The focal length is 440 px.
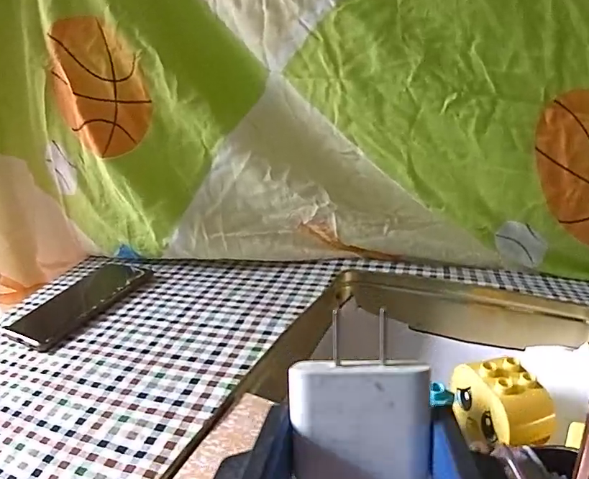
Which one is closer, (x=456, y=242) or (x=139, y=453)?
(x=139, y=453)

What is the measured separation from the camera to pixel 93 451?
21.5cm

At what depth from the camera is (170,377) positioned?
11.22 inches

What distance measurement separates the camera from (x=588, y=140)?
342 mm

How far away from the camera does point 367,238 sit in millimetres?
452

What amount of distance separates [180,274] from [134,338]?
0.128 metres

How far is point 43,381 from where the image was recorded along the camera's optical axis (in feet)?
0.912

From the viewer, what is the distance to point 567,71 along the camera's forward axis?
12.89 inches

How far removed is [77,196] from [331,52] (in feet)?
1.040

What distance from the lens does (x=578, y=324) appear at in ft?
0.829

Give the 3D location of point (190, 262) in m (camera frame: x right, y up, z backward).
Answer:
(-0.117, -0.023, -0.488)

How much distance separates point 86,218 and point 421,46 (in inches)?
15.72

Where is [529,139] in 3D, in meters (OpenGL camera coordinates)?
(0.211, 0.100, -0.356)

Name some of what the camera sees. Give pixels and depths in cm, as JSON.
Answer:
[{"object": "basketball-print sheet", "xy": [444, 67], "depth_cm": 35.5}, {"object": "gold tin tray", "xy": [466, 308], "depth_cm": 29.7}, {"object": "black phone", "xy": [81, 305], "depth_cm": 38.0}, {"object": "checked tablecloth", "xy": [13, 449], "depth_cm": 21.1}, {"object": "white plug adapter", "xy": [358, 441], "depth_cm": 10.1}]

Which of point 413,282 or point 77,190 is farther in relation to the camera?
point 77,190

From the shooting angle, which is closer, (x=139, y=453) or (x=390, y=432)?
(x=390, y=432)

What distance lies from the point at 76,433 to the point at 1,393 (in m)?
0.093

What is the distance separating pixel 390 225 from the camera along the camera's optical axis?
0.441 m
